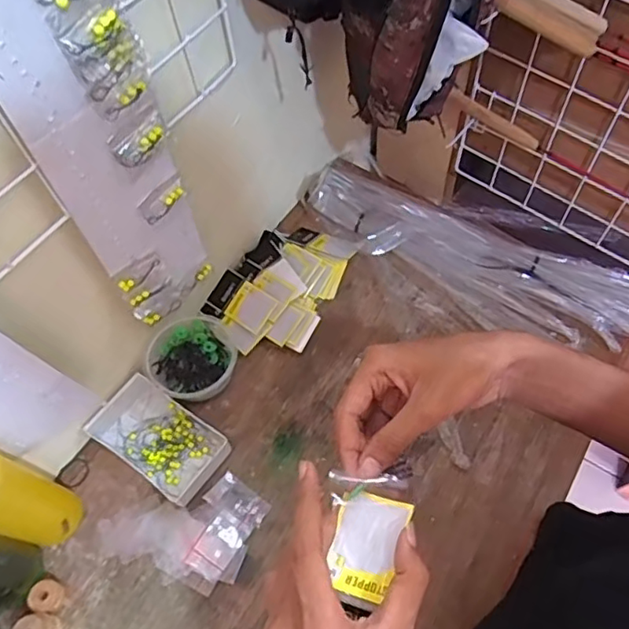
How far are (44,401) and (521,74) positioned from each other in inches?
23.88

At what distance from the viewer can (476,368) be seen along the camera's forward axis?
370 mm

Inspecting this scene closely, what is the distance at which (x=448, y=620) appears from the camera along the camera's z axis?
0.591 meters

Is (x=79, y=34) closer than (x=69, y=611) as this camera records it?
Yes

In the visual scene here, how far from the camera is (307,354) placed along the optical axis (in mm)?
738

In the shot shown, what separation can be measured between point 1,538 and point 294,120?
542 mm

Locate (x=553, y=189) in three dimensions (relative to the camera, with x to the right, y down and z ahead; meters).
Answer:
(0.326, -0.170, 0.765)

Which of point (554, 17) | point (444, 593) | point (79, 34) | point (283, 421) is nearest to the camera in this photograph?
point (79, 34)

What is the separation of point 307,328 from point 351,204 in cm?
17.5

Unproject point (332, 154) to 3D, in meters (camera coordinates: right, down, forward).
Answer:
(0.029, -0.233, 0.861)

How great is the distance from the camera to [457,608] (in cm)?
59.6

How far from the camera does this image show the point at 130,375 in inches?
26.82

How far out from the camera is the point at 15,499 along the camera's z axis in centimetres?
55.7

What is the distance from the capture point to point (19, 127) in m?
0.413

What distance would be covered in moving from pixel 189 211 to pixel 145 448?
0.277m

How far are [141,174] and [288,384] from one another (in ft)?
1.033

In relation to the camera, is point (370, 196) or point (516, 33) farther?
point (370, 196)

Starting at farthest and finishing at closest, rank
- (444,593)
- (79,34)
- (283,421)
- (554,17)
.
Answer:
(283,421)
(444,593)
(554,17)
(79,34)

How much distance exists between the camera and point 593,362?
15.47 inches

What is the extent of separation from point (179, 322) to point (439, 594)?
0.413m

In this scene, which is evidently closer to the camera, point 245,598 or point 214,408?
point 245,598

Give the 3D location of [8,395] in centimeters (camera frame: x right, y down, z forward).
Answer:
(-24.6, 6.6, 51.8)

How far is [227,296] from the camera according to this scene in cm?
77.0
